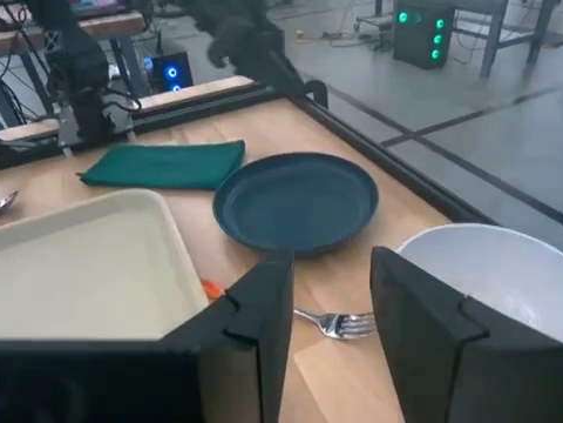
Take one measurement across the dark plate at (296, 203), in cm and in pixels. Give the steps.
Physical size ≈ 19.7 cm
Opposite edges: (214, 203), (377, 203)
Apparent size = 377 - 214 = 163 px
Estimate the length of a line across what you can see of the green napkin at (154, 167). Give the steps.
Physical size ≈ 24.5 cm
Opposite edges: (87, 171), (239, 163)
Apparent size = √((239 - 87)² + (171 - 163)²) = 152 px
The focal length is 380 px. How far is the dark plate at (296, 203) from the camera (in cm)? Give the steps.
Depth = focal length × physical size / apparent size = 380 × 19.7 / 163 = 45.9 cm
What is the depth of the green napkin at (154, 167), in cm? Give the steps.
Depth = focal length × physical size / apparent size = 380 × 24.5 / 152 = 61.2 cm
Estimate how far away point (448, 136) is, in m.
2.500
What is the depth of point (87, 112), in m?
0.657
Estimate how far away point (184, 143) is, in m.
0.668
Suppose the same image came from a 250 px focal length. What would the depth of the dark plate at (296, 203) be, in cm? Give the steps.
Depth = focal length × physical size / apparent size = 250 × 19.7 / 163 = 30.2 cm
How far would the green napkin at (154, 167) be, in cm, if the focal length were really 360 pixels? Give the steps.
Depth = focal length × physical size / apparent size = 360 × 24.5 / 152 = 58.0 cm
